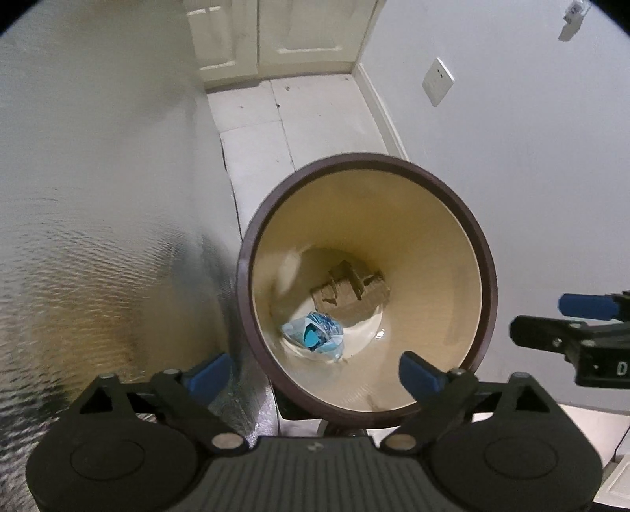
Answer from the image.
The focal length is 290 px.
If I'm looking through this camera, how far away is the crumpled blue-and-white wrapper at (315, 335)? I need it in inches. 16.6
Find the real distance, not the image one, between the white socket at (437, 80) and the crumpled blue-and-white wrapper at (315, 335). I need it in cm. 64.2
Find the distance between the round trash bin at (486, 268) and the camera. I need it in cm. 26.6
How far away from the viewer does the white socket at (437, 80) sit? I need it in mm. 524
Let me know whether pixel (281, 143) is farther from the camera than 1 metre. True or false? false
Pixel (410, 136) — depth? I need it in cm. 72.1
